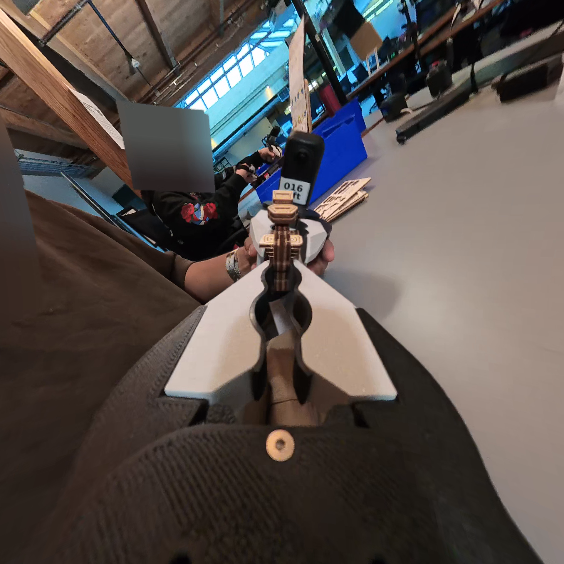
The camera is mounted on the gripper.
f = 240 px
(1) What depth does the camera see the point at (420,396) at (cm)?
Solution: About 6.3 centimeters
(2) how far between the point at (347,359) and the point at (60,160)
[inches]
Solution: About 243.0 inches
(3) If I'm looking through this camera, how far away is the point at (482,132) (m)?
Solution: About 0.344 meters
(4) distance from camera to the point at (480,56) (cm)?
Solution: About 175.0 centimeters
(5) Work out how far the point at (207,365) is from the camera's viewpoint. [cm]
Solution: About 7.1 centimeters
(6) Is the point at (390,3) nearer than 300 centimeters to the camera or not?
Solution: No
